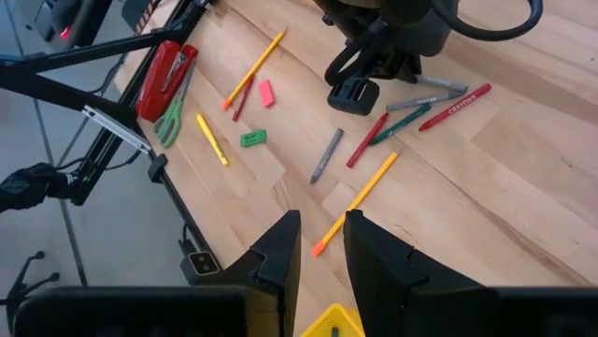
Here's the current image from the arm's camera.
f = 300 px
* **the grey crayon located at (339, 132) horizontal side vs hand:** Right.
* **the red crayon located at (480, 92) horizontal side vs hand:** Right.
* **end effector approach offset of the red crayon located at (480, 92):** 25.5 centimeters.
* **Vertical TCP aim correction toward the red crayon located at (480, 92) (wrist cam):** Up.
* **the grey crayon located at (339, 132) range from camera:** 42.4 centimeters.
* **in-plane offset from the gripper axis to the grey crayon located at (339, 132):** Right: 4.9 centimeters; down: 4.3 centimeters.
